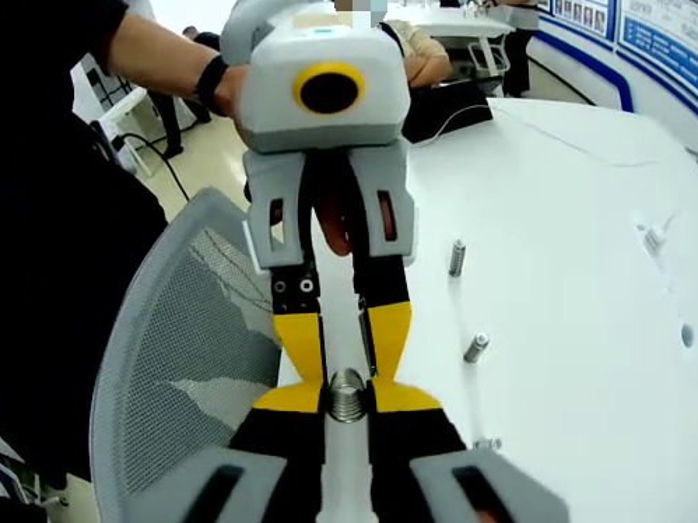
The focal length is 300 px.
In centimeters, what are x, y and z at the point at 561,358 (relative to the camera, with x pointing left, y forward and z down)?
(-24.3, 26.1, 11.6)

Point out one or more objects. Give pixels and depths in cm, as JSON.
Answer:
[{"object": "spare spring", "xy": [458, 256], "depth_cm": 32.2}]

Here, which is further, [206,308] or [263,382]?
[263,382]

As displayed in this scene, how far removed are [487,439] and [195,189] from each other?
2.381 meters

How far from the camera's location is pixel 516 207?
40.0cm

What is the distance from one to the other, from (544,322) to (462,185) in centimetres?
25.9

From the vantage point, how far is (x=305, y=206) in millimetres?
144

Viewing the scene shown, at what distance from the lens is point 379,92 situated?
102mm

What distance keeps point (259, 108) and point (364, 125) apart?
0.047 meters

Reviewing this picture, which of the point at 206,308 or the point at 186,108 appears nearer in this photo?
the point at 206,308

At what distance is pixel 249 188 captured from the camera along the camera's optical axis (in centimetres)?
13.6

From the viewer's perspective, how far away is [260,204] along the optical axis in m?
0.135

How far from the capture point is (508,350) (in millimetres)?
285

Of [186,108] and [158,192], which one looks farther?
[186,108]

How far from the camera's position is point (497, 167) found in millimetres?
462

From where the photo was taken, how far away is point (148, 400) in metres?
0.226

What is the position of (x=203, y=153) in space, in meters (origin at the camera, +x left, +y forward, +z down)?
(1.390, 2.421, -1.013)

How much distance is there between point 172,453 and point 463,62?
2.456 metres
